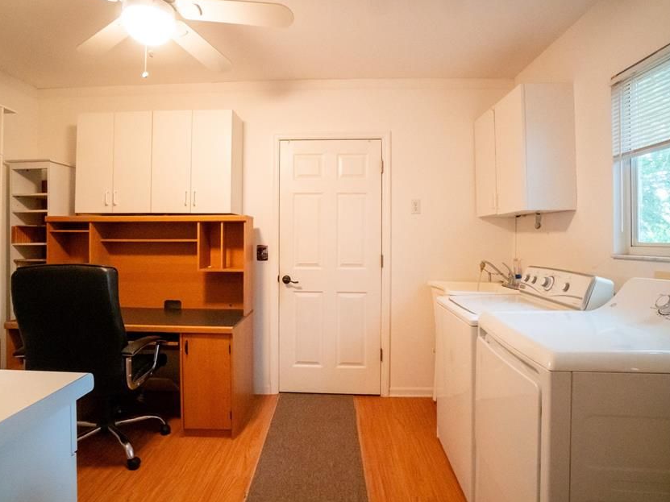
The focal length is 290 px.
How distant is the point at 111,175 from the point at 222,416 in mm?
1876

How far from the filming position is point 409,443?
1840 mm

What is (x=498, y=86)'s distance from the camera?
7.50 feet

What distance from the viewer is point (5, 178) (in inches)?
84.0

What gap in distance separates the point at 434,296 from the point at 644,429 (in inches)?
53.8

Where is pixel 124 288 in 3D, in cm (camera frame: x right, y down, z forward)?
(-169, 29, 228)

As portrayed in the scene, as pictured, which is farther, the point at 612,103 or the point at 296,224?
the point at 296,224

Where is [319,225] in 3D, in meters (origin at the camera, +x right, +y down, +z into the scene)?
(-0.13, -0.22, 2.35)

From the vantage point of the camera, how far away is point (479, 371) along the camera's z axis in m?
1.27

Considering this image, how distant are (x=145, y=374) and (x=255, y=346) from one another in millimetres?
829

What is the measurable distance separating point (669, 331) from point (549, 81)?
1629 mm

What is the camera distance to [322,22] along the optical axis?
1661mm

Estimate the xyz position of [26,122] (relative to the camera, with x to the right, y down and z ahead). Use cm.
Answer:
(-255, -106, 228)

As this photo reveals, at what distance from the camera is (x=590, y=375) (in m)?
0.85

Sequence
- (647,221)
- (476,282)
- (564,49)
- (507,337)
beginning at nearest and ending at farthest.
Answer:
1. (507,337)
2. (647,221)
3. (564,49)
4. (476,282)

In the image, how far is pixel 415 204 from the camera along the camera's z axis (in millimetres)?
2337

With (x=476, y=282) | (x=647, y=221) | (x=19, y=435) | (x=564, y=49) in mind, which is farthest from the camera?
(x=476, y=282)

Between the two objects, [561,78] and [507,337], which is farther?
[561,78]

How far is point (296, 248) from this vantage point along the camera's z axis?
2.36 metres

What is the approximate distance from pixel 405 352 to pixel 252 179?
187cm

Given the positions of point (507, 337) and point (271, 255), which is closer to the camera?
point (507, 337)

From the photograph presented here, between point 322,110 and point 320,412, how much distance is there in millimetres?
2324

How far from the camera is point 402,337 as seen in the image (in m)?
2.36
